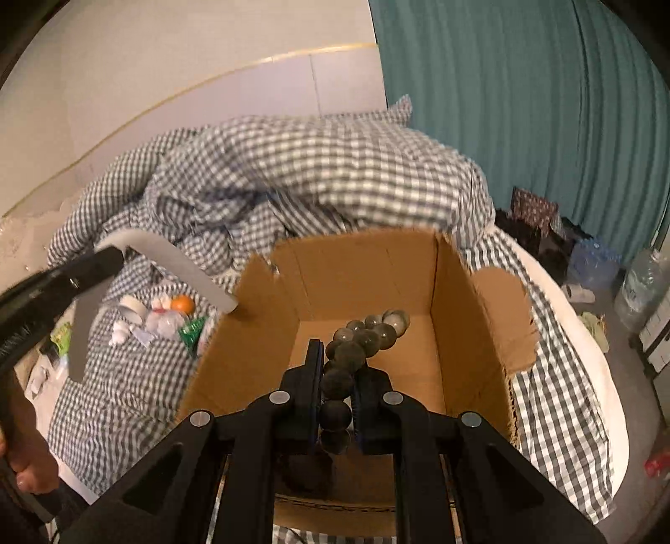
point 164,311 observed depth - 43.7cm
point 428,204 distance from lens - 30.2cm
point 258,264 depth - 33.0cm
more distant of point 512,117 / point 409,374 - point 512,117
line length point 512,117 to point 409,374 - 171.8cm
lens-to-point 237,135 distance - 35.2cm
